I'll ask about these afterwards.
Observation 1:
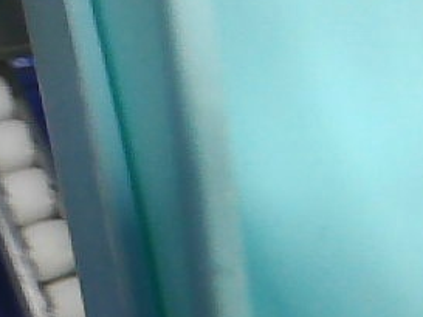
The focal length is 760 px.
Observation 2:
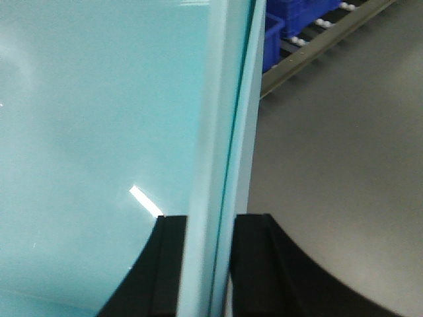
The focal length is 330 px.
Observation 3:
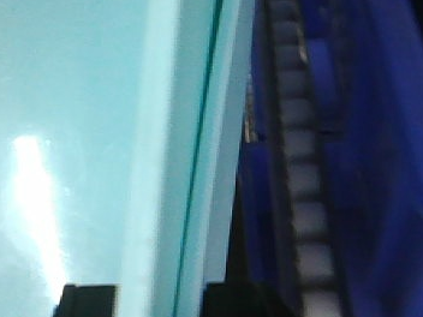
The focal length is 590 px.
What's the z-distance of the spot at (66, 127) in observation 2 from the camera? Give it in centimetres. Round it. 21
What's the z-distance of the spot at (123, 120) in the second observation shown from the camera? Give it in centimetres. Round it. 21
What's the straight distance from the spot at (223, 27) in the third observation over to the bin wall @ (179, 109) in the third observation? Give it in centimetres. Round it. 4
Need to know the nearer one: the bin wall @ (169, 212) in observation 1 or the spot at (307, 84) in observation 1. bin wall @ (169, 212) in observation 1
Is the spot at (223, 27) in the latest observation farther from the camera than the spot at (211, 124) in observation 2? Yes
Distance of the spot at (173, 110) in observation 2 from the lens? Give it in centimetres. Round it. 21
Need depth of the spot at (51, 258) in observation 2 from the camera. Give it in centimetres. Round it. 21
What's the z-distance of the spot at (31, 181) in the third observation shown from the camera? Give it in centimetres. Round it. 19
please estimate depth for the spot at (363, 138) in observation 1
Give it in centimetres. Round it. 21
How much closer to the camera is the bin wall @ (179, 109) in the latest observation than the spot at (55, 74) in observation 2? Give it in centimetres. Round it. 11
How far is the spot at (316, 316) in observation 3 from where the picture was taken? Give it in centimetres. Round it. 38
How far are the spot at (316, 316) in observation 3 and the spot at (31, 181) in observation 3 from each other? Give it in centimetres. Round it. 25
